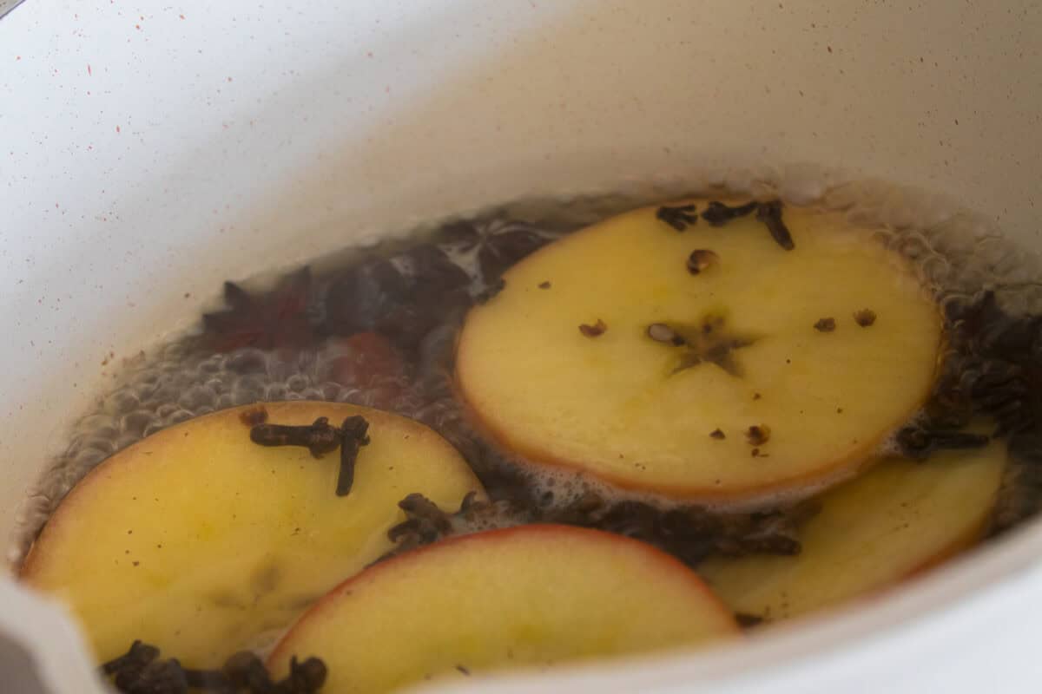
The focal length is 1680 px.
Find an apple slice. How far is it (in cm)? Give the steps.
Position in the image: (702, 351)
Opposite edges: (457, 364), (939, 343)
Size in pixels = √((939 − 457)² + (364 − 343)²) = 482 px
True size ≈ 7.4 cm
Depth = focal length × true size / size in pixels = 1680 × 7.4 / 482 = 25.8 cm
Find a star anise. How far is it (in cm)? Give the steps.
Position in the image: (264, 317)
Opposite edges: (203, 333), (309, 304)
Size in pixels = √((309 − 203)² + (333 − 304)²) = 110 px
True size ≈ 1.8 cm
Depth = focal length × true size / size in pixels = 1680 × 1.8 / 110 = 27.5 cm
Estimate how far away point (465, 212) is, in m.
0.29
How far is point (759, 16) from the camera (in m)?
0.28
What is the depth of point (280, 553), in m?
0.24
